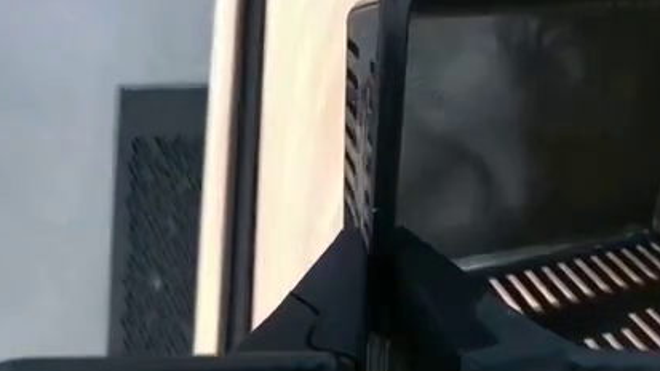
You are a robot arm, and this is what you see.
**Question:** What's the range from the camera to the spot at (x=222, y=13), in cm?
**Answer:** Approximately 36.5 centimetres

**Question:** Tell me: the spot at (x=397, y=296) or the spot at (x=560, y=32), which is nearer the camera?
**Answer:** The spot at (x=397, y=296)

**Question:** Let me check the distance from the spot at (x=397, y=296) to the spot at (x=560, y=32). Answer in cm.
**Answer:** Approximately 10.8 centimetres

